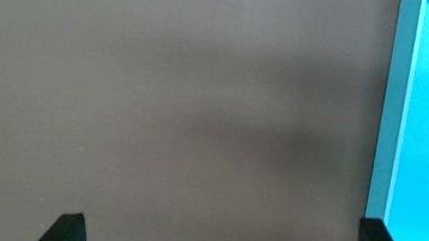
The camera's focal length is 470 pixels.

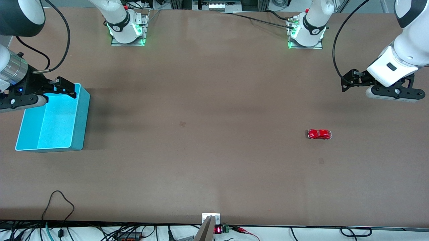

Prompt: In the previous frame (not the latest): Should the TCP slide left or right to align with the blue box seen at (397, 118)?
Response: Right

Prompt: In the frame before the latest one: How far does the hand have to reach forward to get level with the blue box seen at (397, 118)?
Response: About 29cm

